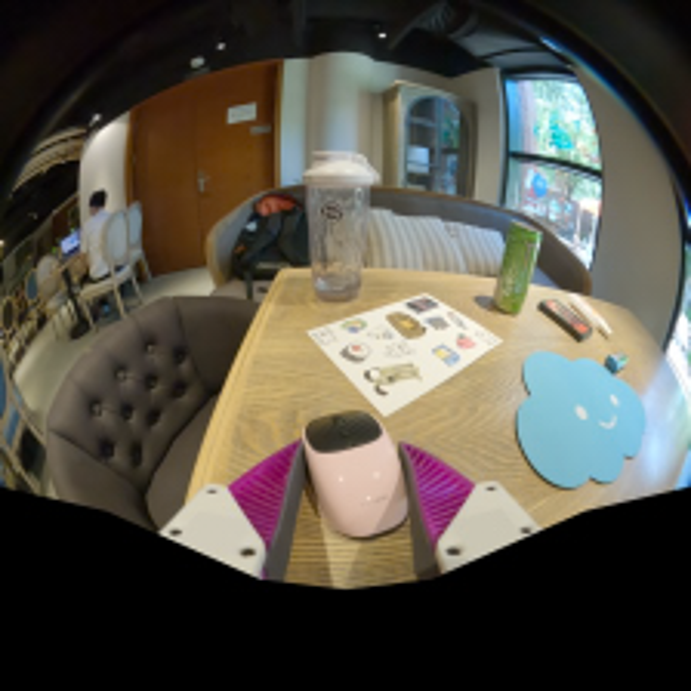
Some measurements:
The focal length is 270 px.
### Can you estimate how far the surface at <340, 368> is from the surface at <566, 310> (centimetres)?
approx. 47 centimeters

### Can you estimate how far the surface at <492, 214> is from the surface at <414, 414> (centimetres)?
approx. 152 centimeters

### Can you estimate how far the surface at <143, 202> is from the surface at <467, 470> (centimetres)?
approx. 360 centimeters

### What's the camera depth reading for the surface at <331, 198> (centimetres)?
approx. 30 centimeters

### Compare the depth of the surface at <566, 310> and the surface at <143, 202>. Which is farther?
the surface at <143, 202>

### From the camera, how far is the surface at <492, 214> (centimetres)?
approx. 126 centimeters

### How far off is the surface at <467, 470> from whoever took this picture (centimetres)?
approx. 18 centimeters

